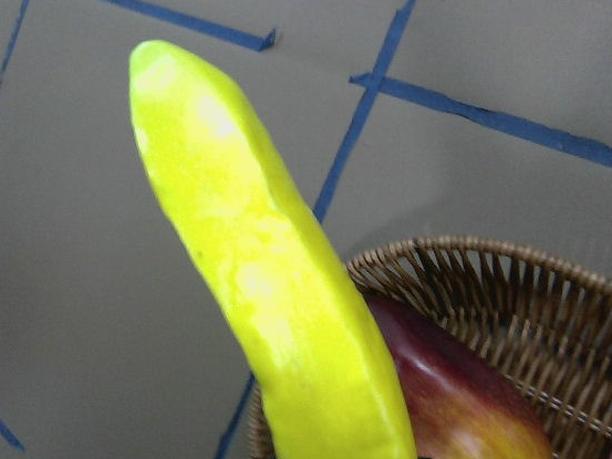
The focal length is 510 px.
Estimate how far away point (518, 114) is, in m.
0.276
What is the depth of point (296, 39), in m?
0.350
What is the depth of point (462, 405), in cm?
22.2
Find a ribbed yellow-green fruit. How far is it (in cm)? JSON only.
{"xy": [300, 321], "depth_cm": 12.9}
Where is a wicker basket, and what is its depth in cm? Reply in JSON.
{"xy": [563, 330], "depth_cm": 24.5}
